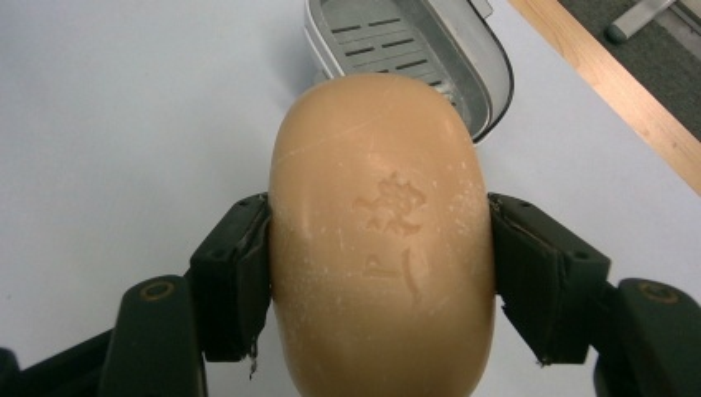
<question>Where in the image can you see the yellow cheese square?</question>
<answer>No yellow cheese square visible.</answer>
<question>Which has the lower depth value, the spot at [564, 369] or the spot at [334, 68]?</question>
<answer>spot at [334, 68]</answer>
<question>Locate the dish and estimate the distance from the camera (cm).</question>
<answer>[414, 50], 21.8 cm</answer>
